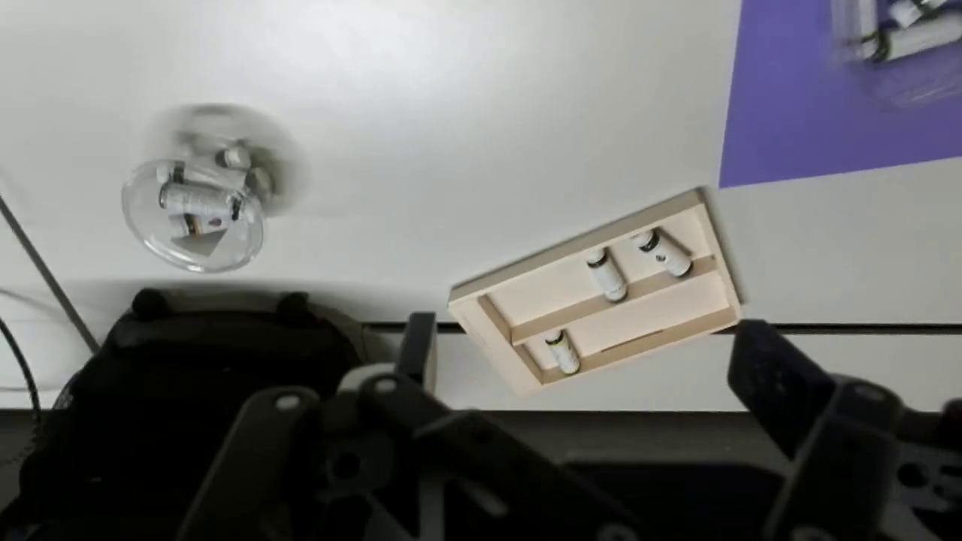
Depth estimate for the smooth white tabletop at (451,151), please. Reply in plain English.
From the lens, the smooth white tabletop at (451,151) is about 51.9 centimeters away.
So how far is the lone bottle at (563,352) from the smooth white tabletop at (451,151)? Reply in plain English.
The distance from the lone bottle at (563,352) to the smooth white tabletop at (451,151) is 28.3 centimeters.
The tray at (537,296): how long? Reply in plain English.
The estimated length of the tray at (537,296) is 28.5 centimeters.
